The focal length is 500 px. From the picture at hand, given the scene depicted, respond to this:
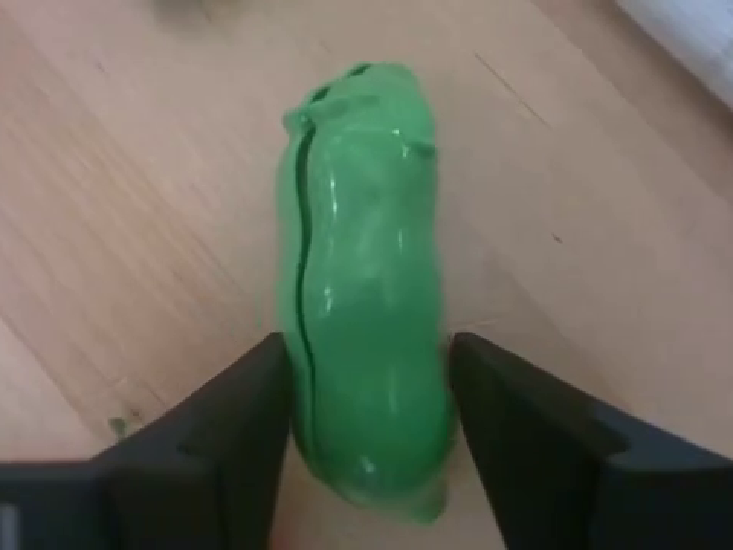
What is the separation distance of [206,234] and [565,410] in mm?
77

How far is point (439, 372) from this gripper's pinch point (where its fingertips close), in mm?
26

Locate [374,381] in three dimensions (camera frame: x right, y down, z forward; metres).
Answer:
(0.001, 0.017, 0.079)

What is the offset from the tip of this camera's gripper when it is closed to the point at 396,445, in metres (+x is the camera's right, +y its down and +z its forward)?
(0.001, 0.010, -0.030)

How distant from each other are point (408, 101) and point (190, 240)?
0.055 metres

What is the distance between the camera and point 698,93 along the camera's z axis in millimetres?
106

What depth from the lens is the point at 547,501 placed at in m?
0.069

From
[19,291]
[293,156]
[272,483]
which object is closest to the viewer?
[272,483]

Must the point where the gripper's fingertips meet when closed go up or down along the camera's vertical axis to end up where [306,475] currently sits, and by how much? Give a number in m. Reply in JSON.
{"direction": "down", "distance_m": 0.024}

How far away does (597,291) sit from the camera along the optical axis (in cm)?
10.4

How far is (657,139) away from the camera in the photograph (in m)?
0.106

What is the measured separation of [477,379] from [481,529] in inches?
1.36

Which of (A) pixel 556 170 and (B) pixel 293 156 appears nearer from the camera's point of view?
(B) pixel 293 156

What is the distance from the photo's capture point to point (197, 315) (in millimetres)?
104

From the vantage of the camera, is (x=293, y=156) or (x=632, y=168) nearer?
(x=293, y=156)

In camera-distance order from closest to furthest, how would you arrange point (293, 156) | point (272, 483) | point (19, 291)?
point (272, 483) < point (293, 156) < point (19, 291)

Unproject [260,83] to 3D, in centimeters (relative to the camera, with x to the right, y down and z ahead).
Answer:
(-2.4, -4.2, 10.7)

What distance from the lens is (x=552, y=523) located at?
0.068 m

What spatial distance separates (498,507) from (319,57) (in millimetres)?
96

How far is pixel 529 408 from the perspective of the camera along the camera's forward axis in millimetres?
72

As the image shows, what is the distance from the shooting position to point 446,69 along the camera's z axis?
0.352 feet

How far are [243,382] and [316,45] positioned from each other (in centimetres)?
7.5

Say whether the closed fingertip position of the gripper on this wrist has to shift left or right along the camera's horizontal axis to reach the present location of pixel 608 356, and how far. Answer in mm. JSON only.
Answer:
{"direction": "right", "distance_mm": 45}

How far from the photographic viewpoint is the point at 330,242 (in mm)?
79

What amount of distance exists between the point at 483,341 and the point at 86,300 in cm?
8.5

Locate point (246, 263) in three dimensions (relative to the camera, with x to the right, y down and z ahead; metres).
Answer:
(-0.026, -0.003, 0.105)

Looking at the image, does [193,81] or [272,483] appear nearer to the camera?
[272,483]
